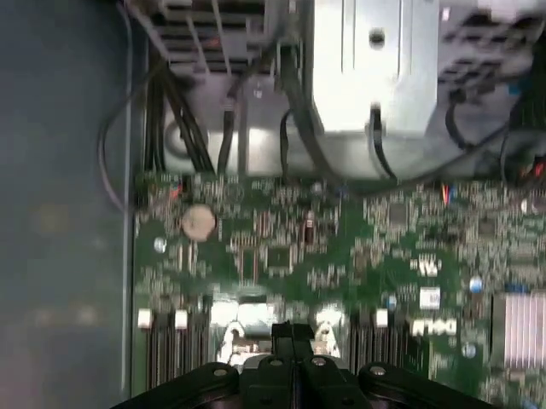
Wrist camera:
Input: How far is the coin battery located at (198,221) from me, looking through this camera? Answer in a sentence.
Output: Looking through the camera, the coin battery located at (198,221) is about 7.9 in away.
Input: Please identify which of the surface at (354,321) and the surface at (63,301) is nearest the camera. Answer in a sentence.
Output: Measured from the camera, the closer of the surface at (354,321) and the surface at (63,301) is the surface at (63,301).
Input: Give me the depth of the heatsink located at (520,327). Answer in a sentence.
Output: Seen from the camera, the heatsink located at (520,327) lies at a depth of 8.1 in.
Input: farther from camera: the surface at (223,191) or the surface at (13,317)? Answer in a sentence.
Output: Given the surface at (223,191) and the surface at (13,317), the farther one from the lens is the surface at (223,191).
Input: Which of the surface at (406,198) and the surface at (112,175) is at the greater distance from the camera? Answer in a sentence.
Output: Of the pair the surface at (406,198) and the surface at (112,175), the one farther out is the surface at (406,198).
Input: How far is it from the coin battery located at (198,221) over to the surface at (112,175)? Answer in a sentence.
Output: The Euclidean distance from the coin battery located at (198,221) to the surface at (112,175) measures 2.1 in.
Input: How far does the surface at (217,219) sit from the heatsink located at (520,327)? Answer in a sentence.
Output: The Euclidean distance from the heatsink located at (520,327) to the surface at (217,219) measures 7.8 in.
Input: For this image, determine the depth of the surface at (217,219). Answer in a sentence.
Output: The surface at (217,219) has a depth from the camera of 8.2 in.
